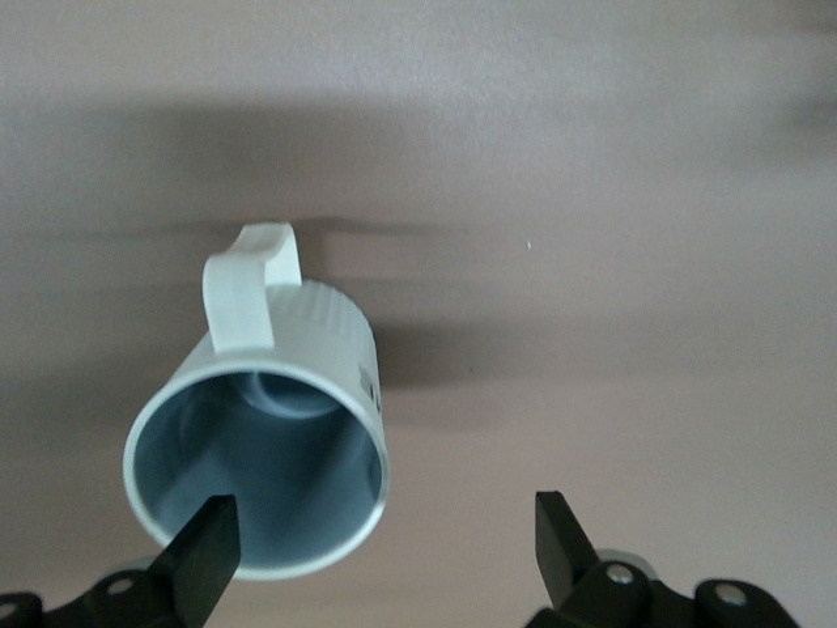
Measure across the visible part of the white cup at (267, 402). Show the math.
Actual size ~ 7.4 cm
Edges: (182, 364), (388, 458)
Size in the image = sqrt((388 - 182)**2 + (458 - 364)**2) = 226 px
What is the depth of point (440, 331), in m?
0.258
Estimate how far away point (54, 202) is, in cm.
21.7
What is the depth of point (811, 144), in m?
0.241
